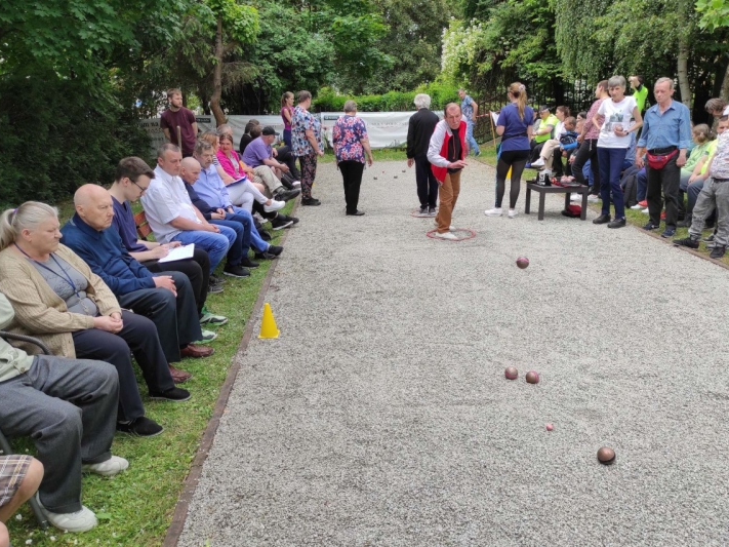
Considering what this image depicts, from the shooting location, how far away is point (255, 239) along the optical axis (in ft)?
25.9

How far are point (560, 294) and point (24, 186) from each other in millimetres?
9675

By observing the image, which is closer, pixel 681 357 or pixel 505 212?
pixel 681 357

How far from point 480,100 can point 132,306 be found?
22.6 metres

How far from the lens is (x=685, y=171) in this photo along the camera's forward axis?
9.11 m

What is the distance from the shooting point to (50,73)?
1201 cm

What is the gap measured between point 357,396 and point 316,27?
76.4 feet

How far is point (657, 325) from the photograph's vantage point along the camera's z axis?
5386 millimetres

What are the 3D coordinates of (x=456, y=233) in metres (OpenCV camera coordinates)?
(1.37, -0.59, 9.06)

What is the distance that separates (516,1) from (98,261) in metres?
21.1

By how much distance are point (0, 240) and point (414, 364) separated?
2906 mm

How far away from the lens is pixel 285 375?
15.3 feet

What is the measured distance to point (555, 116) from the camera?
13759mm

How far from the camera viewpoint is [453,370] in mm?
4644

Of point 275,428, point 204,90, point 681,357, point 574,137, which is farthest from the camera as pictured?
point 204,90

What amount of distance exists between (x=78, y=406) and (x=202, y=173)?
457 cm

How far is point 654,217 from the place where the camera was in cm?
880

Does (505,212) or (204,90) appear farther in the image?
(204,90)

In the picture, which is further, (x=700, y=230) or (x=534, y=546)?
(x=700, y=230)

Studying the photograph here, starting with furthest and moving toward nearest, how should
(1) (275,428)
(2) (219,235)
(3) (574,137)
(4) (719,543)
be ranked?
(3) (574,137)
(2) (219,235)
(1) (275,428)
(4) (719,543)

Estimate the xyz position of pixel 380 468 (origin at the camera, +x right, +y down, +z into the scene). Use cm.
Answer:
(9, 109, 343)

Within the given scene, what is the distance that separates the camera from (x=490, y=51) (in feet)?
75.6

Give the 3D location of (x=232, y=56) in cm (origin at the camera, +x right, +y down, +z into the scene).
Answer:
(-447, -732, 2079)
